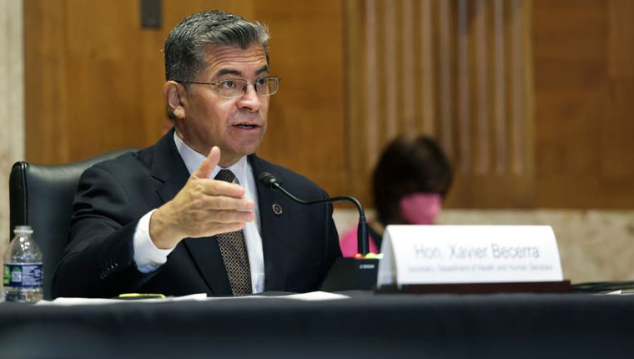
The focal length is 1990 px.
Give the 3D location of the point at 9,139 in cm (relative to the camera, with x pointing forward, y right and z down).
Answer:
(881, -136, -18)

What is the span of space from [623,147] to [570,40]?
63 centimetres

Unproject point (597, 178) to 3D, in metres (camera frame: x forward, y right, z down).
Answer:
(10.45, 1.47, -0.01)

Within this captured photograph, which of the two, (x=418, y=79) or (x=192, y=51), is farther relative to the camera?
(x=418, y=79)

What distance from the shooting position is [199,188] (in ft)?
12.7

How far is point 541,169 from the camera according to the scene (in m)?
10.4

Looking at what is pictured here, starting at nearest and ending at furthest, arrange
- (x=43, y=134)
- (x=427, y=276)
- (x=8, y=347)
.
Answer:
(x=8, y=347) → (x=427, y=276) → (x=43, y=134)

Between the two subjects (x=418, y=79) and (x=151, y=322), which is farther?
(x=418, y=79)

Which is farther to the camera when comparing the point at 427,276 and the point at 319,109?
the point at 319,109

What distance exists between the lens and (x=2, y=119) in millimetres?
8781

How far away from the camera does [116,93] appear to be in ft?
30.2

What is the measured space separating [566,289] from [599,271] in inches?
269

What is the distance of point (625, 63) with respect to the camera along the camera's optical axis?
416 inches

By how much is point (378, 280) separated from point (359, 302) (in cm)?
59

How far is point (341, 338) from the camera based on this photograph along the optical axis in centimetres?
284

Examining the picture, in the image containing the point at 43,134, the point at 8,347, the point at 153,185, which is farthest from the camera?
the point at 43,134

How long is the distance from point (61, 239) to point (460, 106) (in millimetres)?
5078

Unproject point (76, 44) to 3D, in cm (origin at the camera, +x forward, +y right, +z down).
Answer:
(907, -110, -61)

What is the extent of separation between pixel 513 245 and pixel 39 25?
18.8 ft

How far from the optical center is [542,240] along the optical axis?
11.9 ft

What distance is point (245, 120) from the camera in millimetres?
5469

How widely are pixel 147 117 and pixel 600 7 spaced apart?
273cm

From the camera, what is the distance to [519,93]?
33.9 ft
